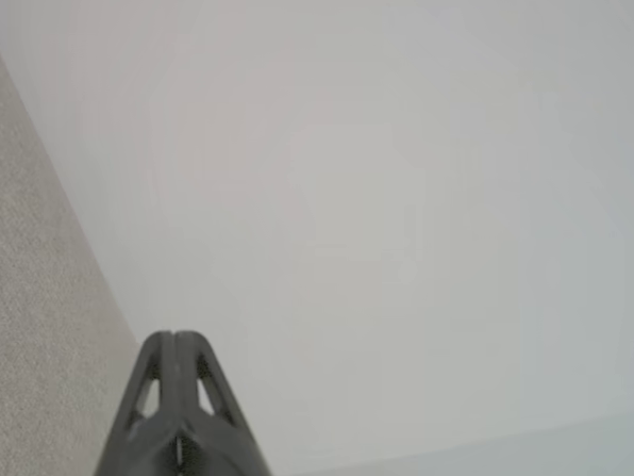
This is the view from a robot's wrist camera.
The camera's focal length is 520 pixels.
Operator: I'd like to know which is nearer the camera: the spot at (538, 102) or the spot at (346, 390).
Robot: spot at (538, 102)
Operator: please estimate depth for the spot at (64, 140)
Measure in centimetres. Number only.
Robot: 53
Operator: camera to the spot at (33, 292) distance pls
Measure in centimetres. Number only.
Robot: 28
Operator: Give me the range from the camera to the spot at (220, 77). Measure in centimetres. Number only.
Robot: 53
